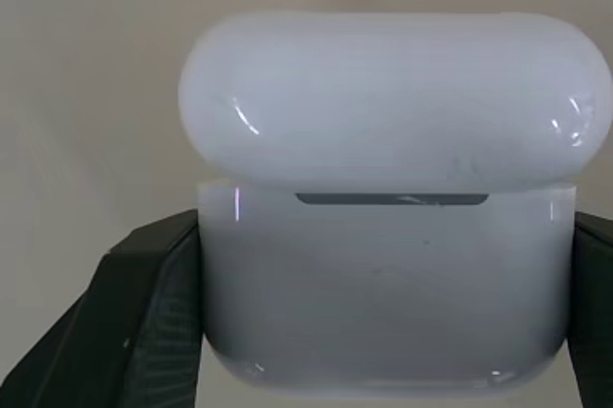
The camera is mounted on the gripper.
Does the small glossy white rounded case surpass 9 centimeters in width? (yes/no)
no

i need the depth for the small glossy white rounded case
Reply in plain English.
It's roughly 8.2 centimeters from the lens.

